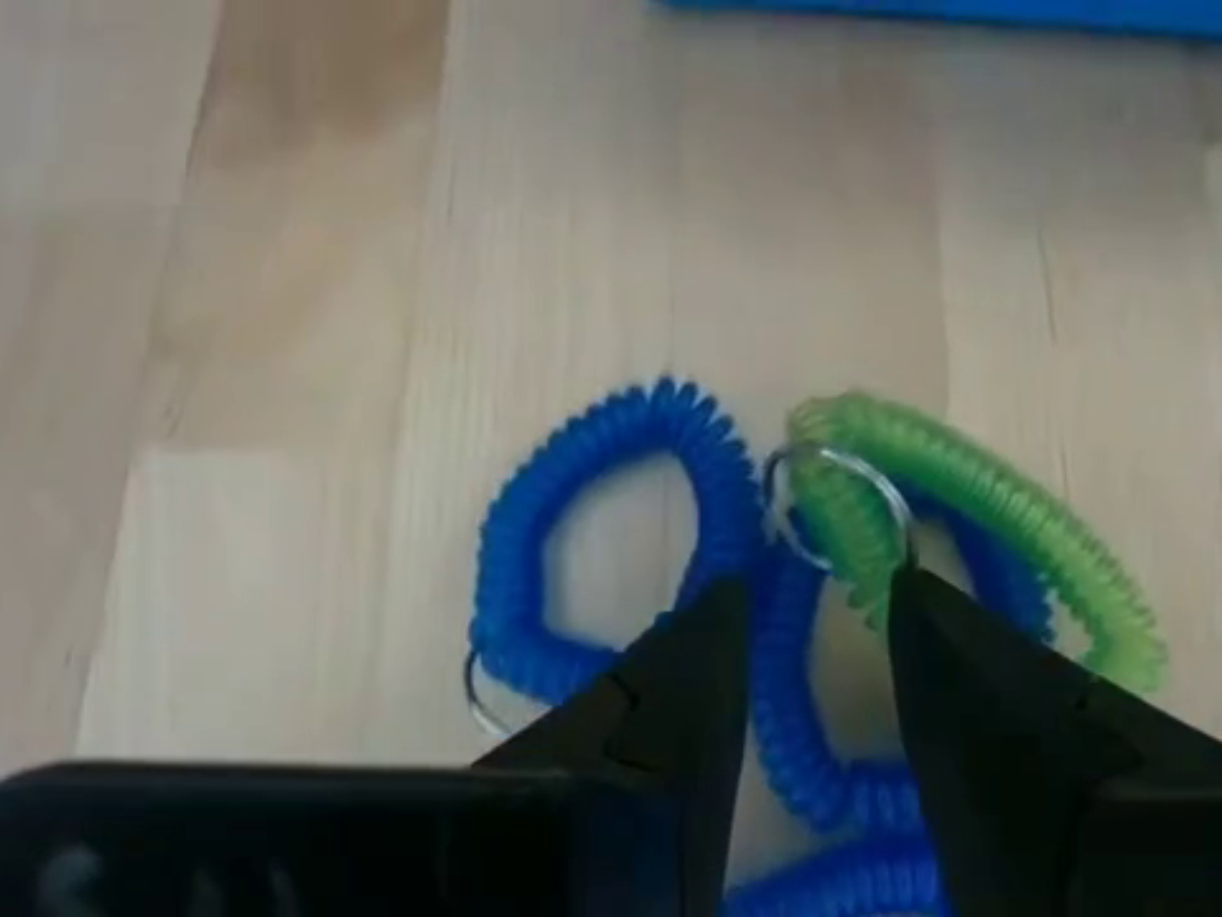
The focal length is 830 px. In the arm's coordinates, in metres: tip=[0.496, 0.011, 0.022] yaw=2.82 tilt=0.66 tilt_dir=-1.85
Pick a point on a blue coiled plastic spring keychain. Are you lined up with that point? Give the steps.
Blue coiled plastic spring keychain: pixel (871, 877)
Where the gripper would land if it went straight down: (794, 624)
Gap right in the picture ≈ 0.011 m
Gap up in the picture ≈ -0.035 m
Picture right, in the arm's axes = (cos(yaw), sin(yaw)) = (cos(2.82), sin(2.82)) = (-0.949, 0.316)
Picture up, in the arm's axes = (-sin(yaw), cos(yaw)) = (-0.316, -0.949)
Move = gap right · picture right + gap up · picture up = 0.011 · (-0.949, 0.316) + (-0.035) · (-0.316, -0.949) = (0.001, 0.037) m
New position = tip + move = (0.496, 0.011) + (0.001, 0.037) = (0.497, 0.048) m
Distance to move = √(0.001² + 0.037²) = 0.037 m
Lined up (within 0.02 m)? 0.037 ≥ 0.02, so no
